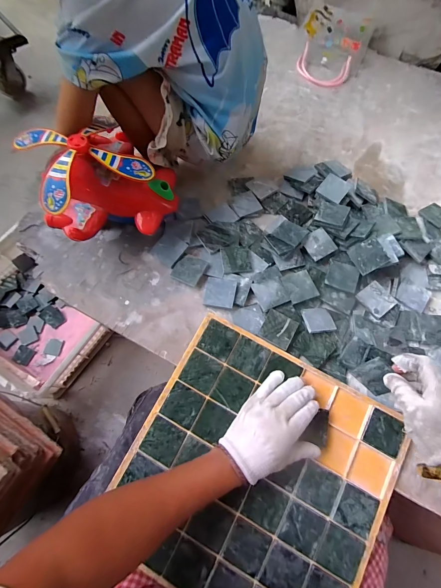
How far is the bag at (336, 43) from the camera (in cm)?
71.7
